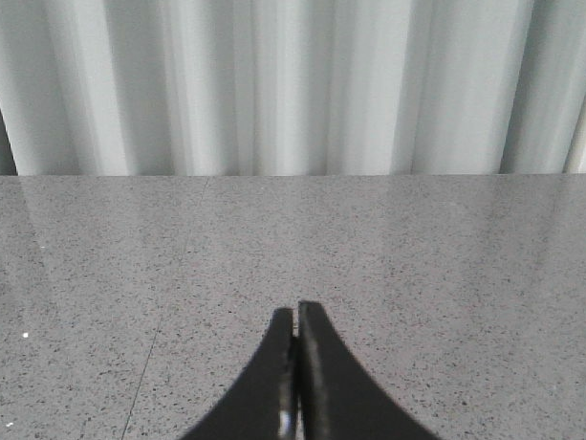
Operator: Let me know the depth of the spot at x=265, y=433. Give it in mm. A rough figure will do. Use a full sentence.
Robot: The spot at x=265, y=433 has a depth from the camera of 65 mm.
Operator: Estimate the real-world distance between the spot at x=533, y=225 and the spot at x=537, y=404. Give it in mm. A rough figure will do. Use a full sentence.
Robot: Measured in 3D, the distance from the spot at x=533, y=225 to the spot at x=537, y=404 is 295 mm.
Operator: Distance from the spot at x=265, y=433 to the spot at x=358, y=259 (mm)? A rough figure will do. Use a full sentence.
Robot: distance from the spot at x=358, y=259 to the spot at x=265, y=433 is roughly 451 mm
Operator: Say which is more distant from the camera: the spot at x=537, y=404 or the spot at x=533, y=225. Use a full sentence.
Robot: In this photo, of the spot at x=537, y=404 and the spot at x=533, y=225, the more distant one is the spot at x=533, y=225.
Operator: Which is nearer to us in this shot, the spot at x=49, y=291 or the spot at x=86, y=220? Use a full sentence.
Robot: Between the spot at x=49, y=291 and the spot at x=86, y=220, the lens is nearest to the spot at x=49, y=291.
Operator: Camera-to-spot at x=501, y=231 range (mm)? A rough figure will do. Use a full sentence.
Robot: The range from the camera to the spot at x=501, y=231 is 571 mm.
